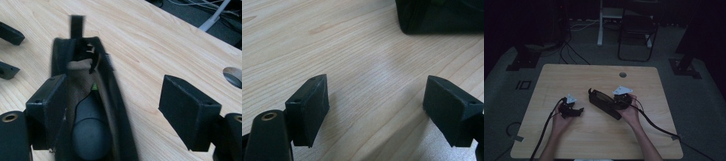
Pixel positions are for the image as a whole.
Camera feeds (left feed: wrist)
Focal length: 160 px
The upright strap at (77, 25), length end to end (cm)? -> That's around 2.7 cm.
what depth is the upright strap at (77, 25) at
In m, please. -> The upright strap at (77, 25) sits about 0.192 m away.
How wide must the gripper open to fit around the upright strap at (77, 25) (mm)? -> Approximately 15 mm.
